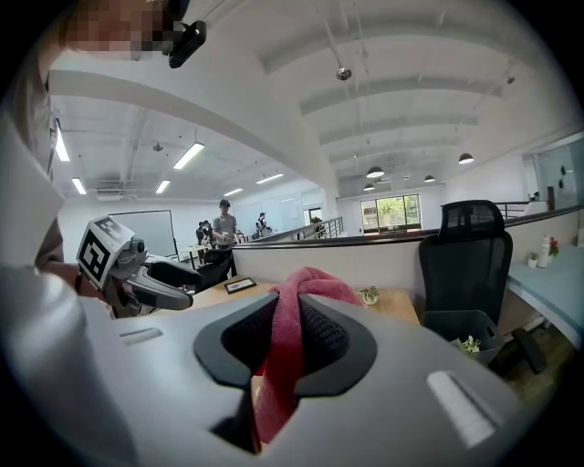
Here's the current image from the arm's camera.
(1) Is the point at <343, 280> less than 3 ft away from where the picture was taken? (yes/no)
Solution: Yes
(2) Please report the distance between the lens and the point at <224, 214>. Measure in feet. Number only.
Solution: 7.7
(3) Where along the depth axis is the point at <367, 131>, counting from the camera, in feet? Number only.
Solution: 10.5
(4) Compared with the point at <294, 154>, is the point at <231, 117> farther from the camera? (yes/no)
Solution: No
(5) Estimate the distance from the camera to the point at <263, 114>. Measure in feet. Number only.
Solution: 4.9
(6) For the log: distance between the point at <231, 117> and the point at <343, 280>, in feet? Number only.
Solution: 5.4
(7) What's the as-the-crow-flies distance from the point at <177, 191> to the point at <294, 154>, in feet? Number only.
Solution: 17.1
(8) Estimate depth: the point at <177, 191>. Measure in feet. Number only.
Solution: 14.9
